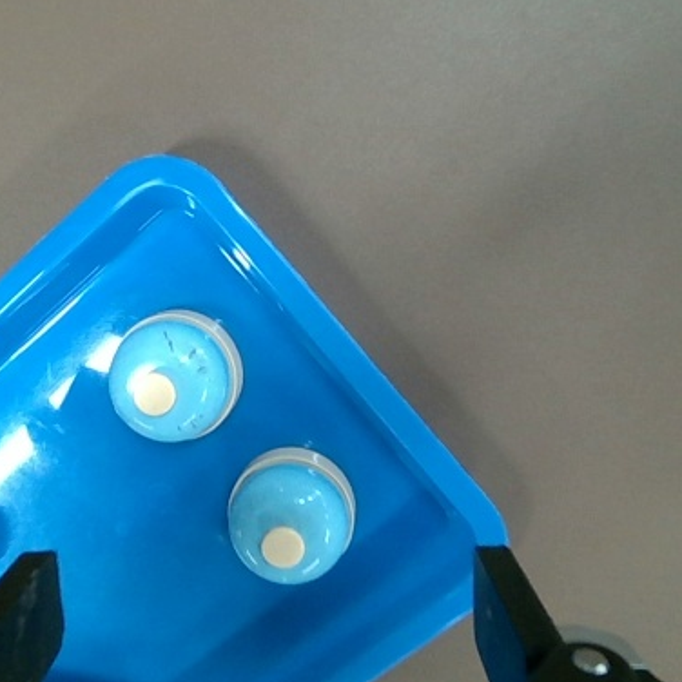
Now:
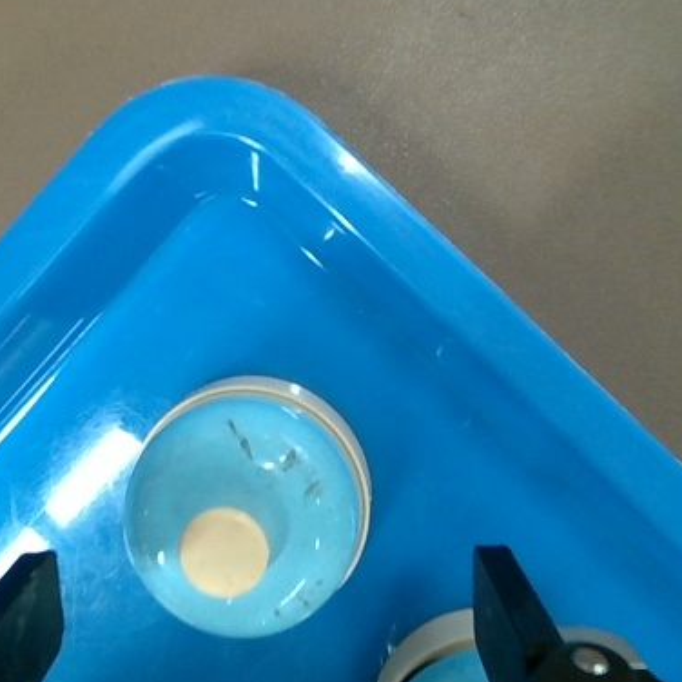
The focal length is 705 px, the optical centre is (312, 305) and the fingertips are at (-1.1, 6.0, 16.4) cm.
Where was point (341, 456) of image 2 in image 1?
[222, 354]
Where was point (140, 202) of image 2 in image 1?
[129, 214]
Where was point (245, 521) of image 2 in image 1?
[166, 381]
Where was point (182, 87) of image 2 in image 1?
[153, 159]
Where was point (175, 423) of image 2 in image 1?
[138, 330]
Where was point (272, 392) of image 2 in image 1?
[191, 319]
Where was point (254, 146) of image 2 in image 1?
[190, 194]
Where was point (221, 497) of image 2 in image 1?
[155, 368]
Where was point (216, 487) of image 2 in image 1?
[154, 363]
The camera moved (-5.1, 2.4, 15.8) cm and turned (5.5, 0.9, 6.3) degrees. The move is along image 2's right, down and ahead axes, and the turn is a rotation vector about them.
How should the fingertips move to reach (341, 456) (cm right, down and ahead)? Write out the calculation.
Match in image 1: (222, 354)
Lens distortion: small
Without the rotation = (222, 354) rotated by (-5.5, -0.9, -6.3) degrees = (219, 433)
Shift in x = 219 − 341 = -122 px
Pixels from centre = 219 − 312 = -93 px
Depth = (focal length × move right − pixels from centre × move ahead) ÷ shift = (705 × (-5.1) − (-93) × 15.8) ÷ (-122) = (-3595.5 − (-1469.4)) ÷ (-122) = -2126.1 ÷ (-122) = 17.4 cm
Right of the camera = (x − centre x) × depth ÷ focal length = (341 − 312) × 17.4 ÷ 705 = 0.7 cm
Down from the camera = (y − centre y) × depth ÷ focal length = (456 − 305) × 17.4 ÷ 705 = 3.7 cm
Offset = (right, down, depth) − fingertips = (0.7, 3.7, 17.4) − (-1.1, 6.0, 16.4) = (1.8, -2.3, 1.0) cm
Between the fingers? no
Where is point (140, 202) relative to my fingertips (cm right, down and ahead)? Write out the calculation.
Match in image 1: (129, 214)
Lens distortion: small
Without the rotation = (129, 214) rotated by (-5.5, -0.9, -6.3) degrees = (113, 303)
Shift in y = 303 − 202 = 101 px
Pixels from centre = 303 − 305 = -2 px
Depth = (focal length × move down − pixels from centre × move ahead) ÷ shift = (705 × 2.4 − (-2) × 15.8) ÷ 101 = (1692 − (-31.6)) ÷ 101 = 1723.6 ÷ 101 = 17.1 cm
Right of the camera = (x − centre x) × depth ÷ focal length = (140 − 312) × 17.1 ÷ 705 = -4.2 cm
Down from the camera = (y − centre y) × depth ÷ focal length = (202 − 305) × 17.1 ÷ 705 = -2.5 cm
Offset = (right, down, depth) − fingertips = (-4.2, -2.5, 17.1) − (-1.1, 6.0, 16.4) = (-3.1, -8.5, 0.7) cm
Between the fingers? no
